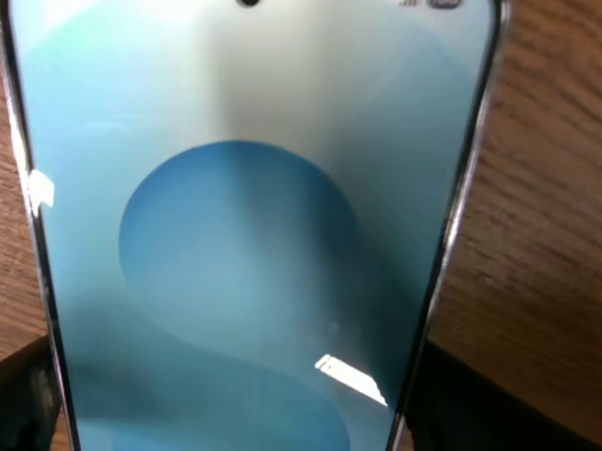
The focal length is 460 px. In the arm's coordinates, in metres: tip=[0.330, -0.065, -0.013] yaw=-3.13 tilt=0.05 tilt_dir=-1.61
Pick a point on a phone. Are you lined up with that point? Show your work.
Phone: pixel (247, 87)
Spot straight below the gripper: (236, 361)
Gap right in the picture ≈ 0.002 m
Gap up in the picture ≈ 0.058 m
Picture right, in the arm's axes = (cos(yaw), sin(yaw)) = (cos(-3.13), sin(-3.13)) = (-1.000, -0.012)
Picture up, in the arm's axes = (-sin(yaw), cos(yaw)) = (0.012, -1.000)
Move = gap right * picture right + gap up * picture up = 0.002 * (-1.000, -0.012) + 0.058 * (0.012, -1.000) = (-0.001, -0.058) m
Target = tip + move = (0.330, -0.065) + (-0.001, -0.058) = (0.329, -0.123) m
Length of the move = sqrt((-0.001)^2 + (-0.058)^2) = 0.058 m
Lined up (within 0.02 m)? 0.058 >= 0.02, so no
